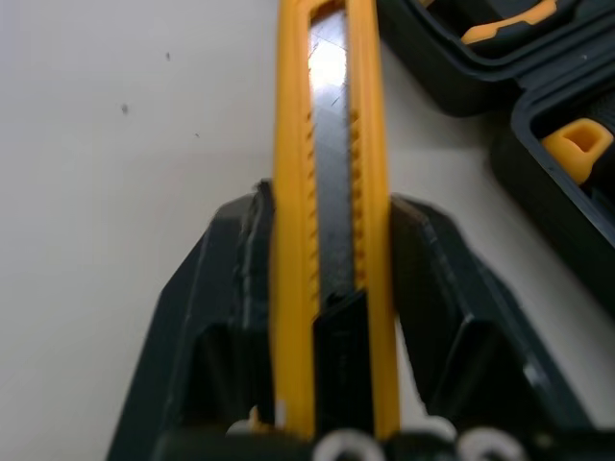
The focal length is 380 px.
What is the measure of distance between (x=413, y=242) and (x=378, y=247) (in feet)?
0.047

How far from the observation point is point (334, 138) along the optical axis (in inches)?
3.88

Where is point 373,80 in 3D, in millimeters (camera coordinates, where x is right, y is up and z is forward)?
(19, 45, 112)

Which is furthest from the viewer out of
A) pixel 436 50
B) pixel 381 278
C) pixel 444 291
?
pixel 436 50

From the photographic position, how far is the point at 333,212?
0.092m

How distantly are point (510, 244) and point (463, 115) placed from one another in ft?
0.160

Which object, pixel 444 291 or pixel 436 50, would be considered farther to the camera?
pixel 436 50

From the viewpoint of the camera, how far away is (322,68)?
0.105 m

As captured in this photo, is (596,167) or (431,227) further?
(596,167)

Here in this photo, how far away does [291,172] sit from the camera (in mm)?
92

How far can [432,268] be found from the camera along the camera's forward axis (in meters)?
0.066

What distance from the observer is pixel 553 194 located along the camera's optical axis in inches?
4.37

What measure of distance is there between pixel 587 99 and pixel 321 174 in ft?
0.330

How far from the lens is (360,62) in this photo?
0.111 metres

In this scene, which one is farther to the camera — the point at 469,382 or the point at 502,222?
the point at 502,222

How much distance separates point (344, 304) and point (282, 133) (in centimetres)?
4.6

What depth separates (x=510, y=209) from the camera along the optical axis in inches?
4.88

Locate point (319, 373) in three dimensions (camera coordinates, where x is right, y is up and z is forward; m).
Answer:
(0.002, -0.030, 0.081)

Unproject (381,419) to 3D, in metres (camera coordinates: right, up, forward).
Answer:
(0.015, -0.040, 0.079)

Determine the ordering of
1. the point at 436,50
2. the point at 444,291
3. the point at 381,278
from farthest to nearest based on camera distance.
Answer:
1. the point at 436,50
2. the point at 381,278
3. the point at 444,291

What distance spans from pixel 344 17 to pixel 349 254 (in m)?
0.074

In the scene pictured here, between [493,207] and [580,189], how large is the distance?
0.024 m

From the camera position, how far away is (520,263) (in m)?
0.115
